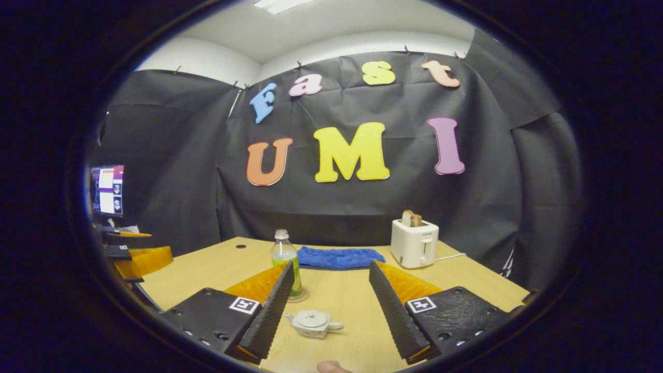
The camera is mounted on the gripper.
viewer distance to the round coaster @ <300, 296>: 38.7 cm
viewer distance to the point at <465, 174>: 60.0 cm
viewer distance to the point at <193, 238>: 85.7 cm
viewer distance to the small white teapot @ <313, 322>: 21.8 cm
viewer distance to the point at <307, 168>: 86.7 cm
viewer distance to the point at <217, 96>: 90.3 cm
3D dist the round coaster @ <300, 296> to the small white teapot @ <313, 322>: 18.6 cm
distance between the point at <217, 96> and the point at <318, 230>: 144.5 cm
